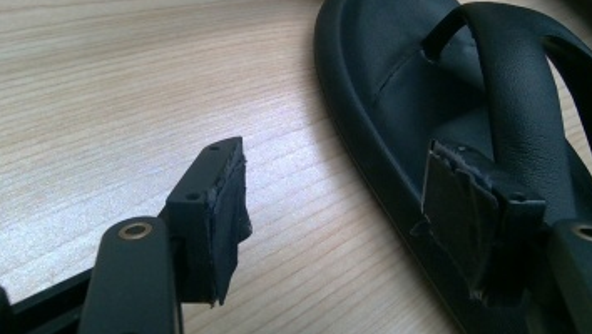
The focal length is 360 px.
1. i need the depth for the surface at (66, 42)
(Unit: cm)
15 centimeters
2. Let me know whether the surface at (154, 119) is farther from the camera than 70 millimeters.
yes
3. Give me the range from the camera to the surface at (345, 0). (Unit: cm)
18 centimeters
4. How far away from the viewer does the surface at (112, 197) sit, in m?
0.13 meters
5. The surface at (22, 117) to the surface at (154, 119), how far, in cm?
5 centimeters
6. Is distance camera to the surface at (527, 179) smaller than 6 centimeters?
no
